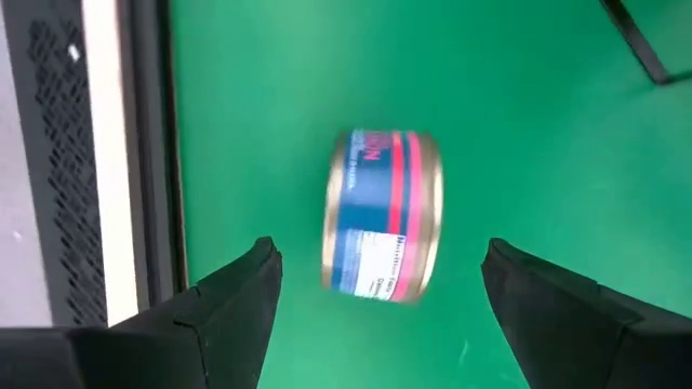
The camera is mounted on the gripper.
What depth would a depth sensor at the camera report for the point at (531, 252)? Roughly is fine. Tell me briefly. Roughly 24 centimetres from the viewpoint.
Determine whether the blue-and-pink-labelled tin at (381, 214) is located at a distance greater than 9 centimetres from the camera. Yes.
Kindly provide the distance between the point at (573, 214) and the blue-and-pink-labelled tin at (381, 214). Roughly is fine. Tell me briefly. The distance is about 17 centimetres.
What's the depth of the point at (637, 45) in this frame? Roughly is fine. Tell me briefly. Its depth is about 24 centimetres.
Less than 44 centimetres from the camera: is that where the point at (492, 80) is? Yes.
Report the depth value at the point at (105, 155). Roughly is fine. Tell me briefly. Looks like 19 centimetres.
